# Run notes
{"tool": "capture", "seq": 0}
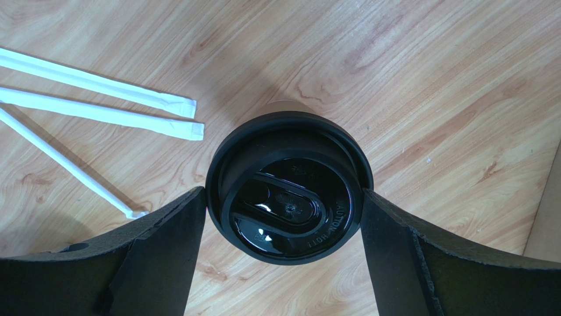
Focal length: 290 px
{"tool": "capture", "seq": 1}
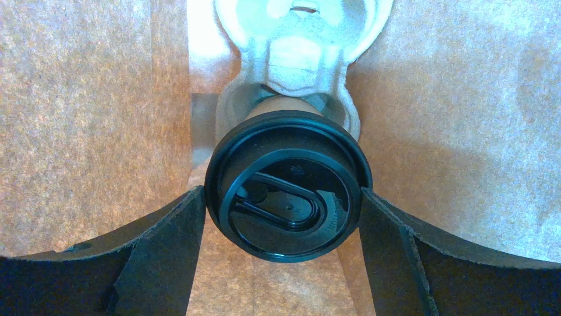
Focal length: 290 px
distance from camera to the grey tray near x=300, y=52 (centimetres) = 22.8
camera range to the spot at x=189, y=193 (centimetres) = 13.2
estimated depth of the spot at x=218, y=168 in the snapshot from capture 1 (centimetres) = 14.0
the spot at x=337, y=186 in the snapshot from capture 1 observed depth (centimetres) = 13.5
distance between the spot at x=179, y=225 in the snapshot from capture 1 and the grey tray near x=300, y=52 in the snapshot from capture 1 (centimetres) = 17.1
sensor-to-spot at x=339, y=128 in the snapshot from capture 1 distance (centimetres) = 13.9
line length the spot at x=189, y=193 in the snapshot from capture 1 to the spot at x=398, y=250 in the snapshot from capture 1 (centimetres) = 9.2
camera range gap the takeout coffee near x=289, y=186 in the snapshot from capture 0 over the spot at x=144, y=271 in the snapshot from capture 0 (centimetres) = 5.0
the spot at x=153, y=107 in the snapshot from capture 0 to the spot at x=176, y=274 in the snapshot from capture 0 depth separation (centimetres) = 11.1
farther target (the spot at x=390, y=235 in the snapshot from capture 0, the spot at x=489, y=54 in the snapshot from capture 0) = spot at x=489, y=54 in the snapshot from capture 0
